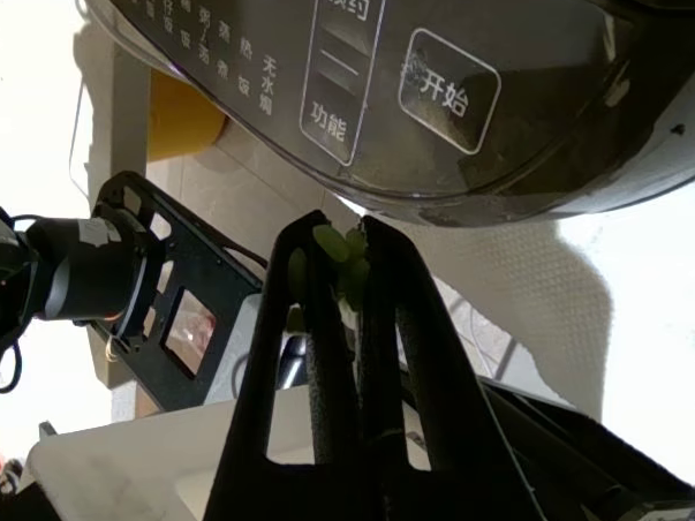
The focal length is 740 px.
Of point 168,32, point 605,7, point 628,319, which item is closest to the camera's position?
point 605,7

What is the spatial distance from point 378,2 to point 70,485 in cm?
22.9

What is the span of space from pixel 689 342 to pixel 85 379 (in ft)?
2.461

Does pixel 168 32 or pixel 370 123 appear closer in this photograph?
pixel 370 123

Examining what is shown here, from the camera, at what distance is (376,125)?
15.4 centimetres

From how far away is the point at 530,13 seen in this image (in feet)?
0.390

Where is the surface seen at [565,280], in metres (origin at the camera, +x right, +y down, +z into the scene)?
(0.099, 0.009, 0.359)

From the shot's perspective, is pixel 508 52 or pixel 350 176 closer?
pixel 508 52

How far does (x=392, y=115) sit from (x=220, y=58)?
0.195 feet

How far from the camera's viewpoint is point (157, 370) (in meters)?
0.614

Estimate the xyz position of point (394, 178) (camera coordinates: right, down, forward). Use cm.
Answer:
(0.9, -1.7, 15.6)

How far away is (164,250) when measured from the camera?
0.597 metres

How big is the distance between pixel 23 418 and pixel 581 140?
1.158 meters

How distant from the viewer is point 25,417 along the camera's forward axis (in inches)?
43.40

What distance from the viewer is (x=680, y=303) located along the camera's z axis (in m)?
0.319

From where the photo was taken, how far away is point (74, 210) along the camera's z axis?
0.789m

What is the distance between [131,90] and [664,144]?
59.4 cm

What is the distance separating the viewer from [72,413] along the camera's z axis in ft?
3.152

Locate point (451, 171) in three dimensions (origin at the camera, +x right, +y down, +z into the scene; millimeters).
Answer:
(19, -17, 144)

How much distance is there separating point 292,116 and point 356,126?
0.022 meters

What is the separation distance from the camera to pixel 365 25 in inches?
5.72

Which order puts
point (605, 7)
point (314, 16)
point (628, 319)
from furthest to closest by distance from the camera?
1. point (628, 319)
2. point (314, 16)
3. point (605, 7)

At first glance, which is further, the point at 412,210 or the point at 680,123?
the point at 412,210
